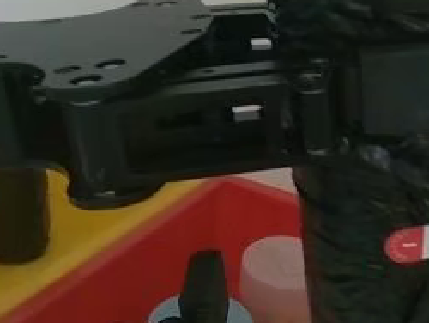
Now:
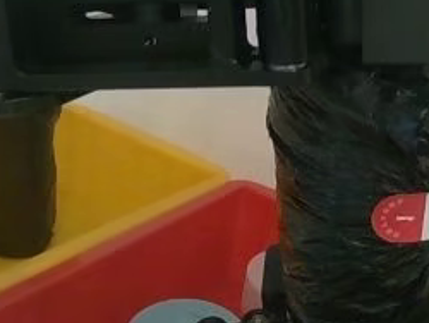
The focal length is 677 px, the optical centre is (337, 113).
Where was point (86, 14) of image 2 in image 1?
[168, 123]
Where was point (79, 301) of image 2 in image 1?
[92, 301]
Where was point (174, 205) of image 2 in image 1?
[164, 205]
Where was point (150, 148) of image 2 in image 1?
hidden
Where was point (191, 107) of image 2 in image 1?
hidden
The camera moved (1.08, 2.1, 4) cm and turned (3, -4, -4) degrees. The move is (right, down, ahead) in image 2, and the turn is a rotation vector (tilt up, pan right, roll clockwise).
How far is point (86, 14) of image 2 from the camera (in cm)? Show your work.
Match in image 1: (168, 123)
Lens distortion: small
With the camera's turn undone = (168, 123) rotated by (-3, 4, 4) degrees = (216, 148)
Shift in y = 148 − 14 = 134 px
Pixels from centre = 148 − 113 = 35 px
Depth = (focal length × move down − pixels from centre × move ahead) ÷ shift = (677 × 2.1 − 35 × 4) ÷ 134 = (1421.7 − 140) ÷ 134 = 1281.7 ÷ 134 = 9.6 cm
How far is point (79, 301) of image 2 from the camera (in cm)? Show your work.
Match in image 1: (92, 301)
Lens distortion: small
With the camera's turn undone = (92, 301) rotated by (-3, 4, 4) degrees = (127, 319)
Shift in x = 127 − 79 = 48 px
Pixels from centre = 127 − 337 = -210 px
Depth = (focal length × move right − pixels from centre × move ahead) ÷ shift = (677 × 1.08 − (-210) × 4) ÷ 48 = (731.16 − (-840)) ÷ 48 = 1571.16 ÷ 48 = 32.7 cm
